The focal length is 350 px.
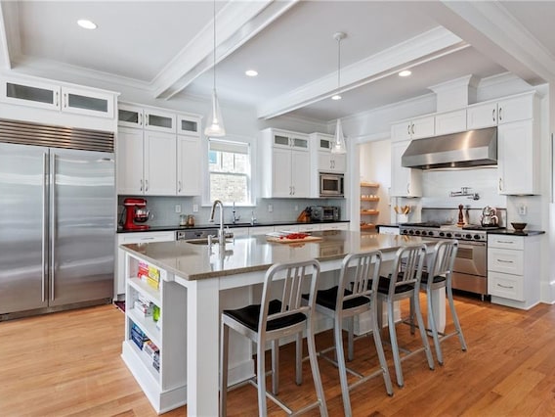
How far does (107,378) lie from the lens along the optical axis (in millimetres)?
2401

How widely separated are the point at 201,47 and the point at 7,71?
207 centimetres

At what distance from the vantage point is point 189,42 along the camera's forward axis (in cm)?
353

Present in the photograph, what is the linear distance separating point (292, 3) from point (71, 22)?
2082 millimetres

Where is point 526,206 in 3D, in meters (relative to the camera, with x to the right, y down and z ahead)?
(3.08, -0.03, 4.20)

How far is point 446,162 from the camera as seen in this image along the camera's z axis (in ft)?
14.6

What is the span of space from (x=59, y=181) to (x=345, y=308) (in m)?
3.32

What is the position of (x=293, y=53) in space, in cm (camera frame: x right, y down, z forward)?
(18, -166, 372)

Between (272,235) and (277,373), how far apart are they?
1.35 m

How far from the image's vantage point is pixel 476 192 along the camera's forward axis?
477 centimetres

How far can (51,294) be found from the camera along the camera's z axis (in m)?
3.77

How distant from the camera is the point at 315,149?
241 inches

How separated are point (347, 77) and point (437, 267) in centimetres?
254

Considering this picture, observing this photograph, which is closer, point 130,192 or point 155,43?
point 155,43

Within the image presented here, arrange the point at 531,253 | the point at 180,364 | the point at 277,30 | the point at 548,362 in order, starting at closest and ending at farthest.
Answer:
the point at 180,364 → the point at 548,362 → the point at 277,30 → the point at 531,253

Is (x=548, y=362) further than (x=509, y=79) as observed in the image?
No

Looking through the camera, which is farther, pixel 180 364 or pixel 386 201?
pixel 386 201

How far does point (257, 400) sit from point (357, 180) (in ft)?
16.2

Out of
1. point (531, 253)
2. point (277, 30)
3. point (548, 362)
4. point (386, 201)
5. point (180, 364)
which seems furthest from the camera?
point (386, 201)

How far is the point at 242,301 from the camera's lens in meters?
2.27

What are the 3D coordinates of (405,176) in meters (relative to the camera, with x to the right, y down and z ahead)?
(1.94, -0.48, 5.21)

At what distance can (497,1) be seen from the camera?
2.77 meters

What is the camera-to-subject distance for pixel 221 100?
5329mm
